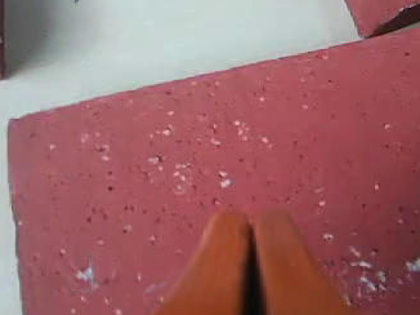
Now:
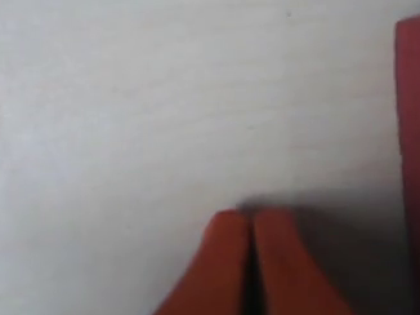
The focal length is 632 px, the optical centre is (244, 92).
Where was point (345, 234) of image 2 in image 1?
out of view
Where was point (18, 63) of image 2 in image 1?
out of view
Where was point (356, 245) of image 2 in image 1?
out of view
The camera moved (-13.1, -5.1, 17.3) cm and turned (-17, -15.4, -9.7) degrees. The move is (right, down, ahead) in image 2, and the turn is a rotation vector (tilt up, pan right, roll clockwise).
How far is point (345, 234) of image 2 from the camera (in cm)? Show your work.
Match in image 1: out of view, so can't triangulate
Depth by eye ≈ 12.6 cm
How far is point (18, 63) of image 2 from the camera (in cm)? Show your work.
Match in image 1: out of view, so can't triangulate
Depth by eye ≈ 12.6 cm
